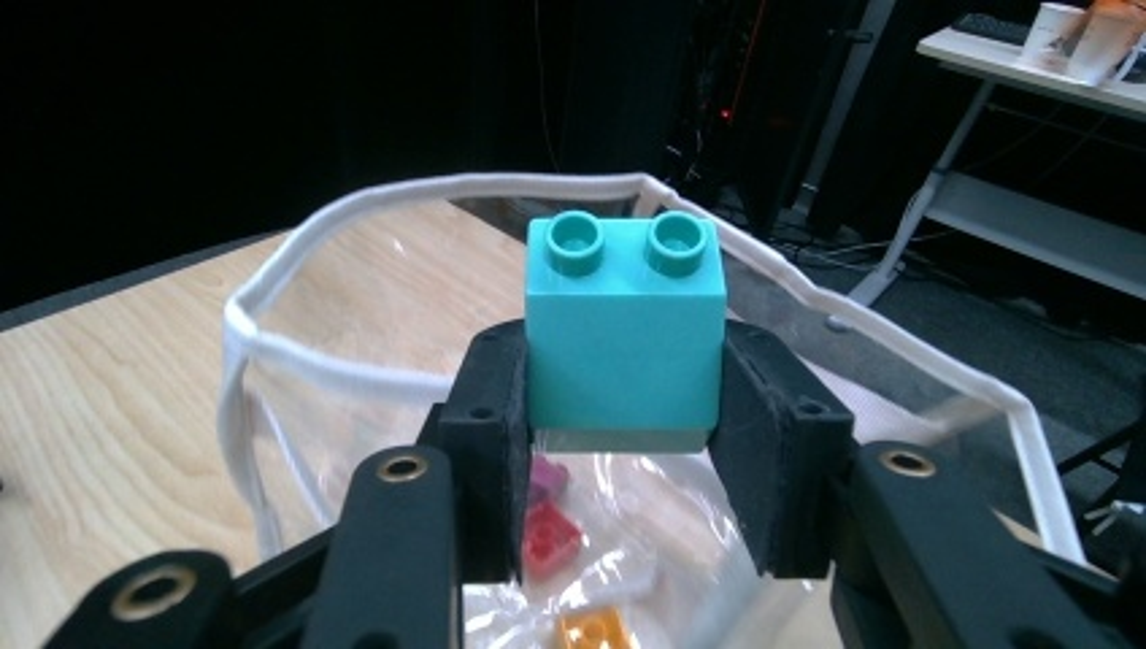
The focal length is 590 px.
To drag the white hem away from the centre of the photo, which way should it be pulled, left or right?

left

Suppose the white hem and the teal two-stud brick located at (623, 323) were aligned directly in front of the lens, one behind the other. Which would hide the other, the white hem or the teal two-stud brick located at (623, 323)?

the teal two-stud brick

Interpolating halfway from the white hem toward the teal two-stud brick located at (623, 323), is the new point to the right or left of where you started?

right

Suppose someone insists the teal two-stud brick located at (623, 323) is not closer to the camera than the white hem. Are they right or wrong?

wrong

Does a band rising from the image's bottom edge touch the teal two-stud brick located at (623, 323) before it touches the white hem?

yes

